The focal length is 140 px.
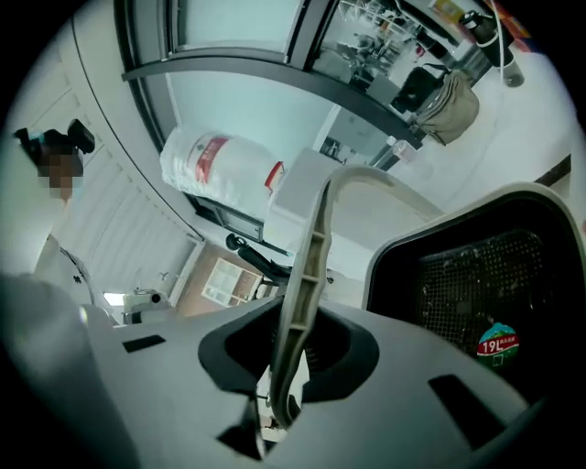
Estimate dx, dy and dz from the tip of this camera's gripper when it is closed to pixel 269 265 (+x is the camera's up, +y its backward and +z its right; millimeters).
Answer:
(-265, -1159, -232)

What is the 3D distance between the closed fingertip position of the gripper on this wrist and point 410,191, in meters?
0.161

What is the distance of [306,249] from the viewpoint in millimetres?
92

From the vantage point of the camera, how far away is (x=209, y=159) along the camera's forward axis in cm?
35.0

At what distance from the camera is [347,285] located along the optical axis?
1.142 meters

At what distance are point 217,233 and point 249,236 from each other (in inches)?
25.48

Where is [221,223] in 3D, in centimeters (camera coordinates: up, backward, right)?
(15.6, -238.7, -137.6)

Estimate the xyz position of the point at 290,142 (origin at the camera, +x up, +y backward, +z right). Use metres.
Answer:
(0.597, -0.831, -0.029)

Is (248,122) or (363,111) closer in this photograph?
(363,111)

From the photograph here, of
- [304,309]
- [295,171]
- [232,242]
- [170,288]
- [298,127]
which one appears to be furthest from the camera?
[170,288]

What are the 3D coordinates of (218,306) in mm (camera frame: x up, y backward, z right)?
(-1798, -2818, -1834)

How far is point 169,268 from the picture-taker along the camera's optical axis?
2486mm

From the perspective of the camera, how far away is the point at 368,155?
69.7cm

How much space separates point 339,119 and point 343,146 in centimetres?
16.2

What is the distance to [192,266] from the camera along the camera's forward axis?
2939mm

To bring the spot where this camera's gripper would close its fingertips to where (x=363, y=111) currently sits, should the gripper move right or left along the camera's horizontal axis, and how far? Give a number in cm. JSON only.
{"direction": "right", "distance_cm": 25.5}

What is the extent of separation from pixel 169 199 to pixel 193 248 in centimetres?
180.7

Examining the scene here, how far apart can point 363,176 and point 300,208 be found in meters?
0.202

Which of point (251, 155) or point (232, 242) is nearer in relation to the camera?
point (251, 155)

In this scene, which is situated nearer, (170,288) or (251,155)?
(251,155)

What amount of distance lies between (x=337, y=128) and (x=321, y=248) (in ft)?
2.664

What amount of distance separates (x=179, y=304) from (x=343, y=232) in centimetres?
423.3

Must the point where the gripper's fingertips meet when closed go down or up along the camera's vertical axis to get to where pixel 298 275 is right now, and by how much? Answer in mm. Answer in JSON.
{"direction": "up", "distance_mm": 25}

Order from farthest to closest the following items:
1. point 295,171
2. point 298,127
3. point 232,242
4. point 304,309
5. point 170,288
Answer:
point 170,288
point 232,242
point 298,127
point 295,171
point 304,309

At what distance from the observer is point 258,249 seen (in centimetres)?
262.5

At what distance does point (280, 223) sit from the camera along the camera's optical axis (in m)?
0.359

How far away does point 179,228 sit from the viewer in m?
2.431
